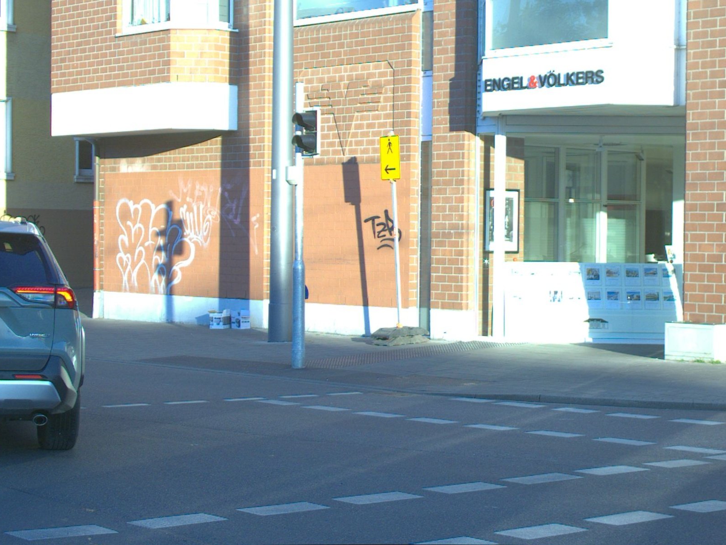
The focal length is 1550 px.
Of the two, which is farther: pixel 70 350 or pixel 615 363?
pixel 615 363

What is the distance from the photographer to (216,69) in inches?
1003

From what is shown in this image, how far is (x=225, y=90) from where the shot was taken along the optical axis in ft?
83.6

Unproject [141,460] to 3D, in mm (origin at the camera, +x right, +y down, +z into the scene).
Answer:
(-1530, 1288, 10769)

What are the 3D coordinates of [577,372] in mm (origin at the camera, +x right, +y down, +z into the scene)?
(2478, 1149, 17937)

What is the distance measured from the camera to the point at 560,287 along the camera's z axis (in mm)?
22221

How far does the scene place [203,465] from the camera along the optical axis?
10.5 metres

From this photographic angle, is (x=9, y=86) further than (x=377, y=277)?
Yes

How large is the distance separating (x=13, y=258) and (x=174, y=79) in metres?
15.8

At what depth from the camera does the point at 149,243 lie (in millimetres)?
27838

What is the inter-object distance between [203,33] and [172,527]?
18.1m

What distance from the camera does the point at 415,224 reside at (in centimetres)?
2308

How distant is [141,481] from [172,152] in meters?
18.1

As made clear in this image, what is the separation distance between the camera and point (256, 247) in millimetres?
25722

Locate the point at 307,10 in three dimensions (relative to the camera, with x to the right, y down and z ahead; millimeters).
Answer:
(-896, -4185, 24981)

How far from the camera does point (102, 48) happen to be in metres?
27.1

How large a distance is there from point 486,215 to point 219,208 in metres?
5.93

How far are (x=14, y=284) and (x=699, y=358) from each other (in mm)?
11121

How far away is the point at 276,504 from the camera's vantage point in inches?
355

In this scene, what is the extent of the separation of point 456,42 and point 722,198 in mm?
5059

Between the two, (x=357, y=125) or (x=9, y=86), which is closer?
(x=357, y=125)

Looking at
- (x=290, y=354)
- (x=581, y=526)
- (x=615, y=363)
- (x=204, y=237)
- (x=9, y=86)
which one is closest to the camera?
(x=581, y=526)

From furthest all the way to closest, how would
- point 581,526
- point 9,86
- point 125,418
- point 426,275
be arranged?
point 9,86 > point 426,275 > point 125,418 > point 581,526
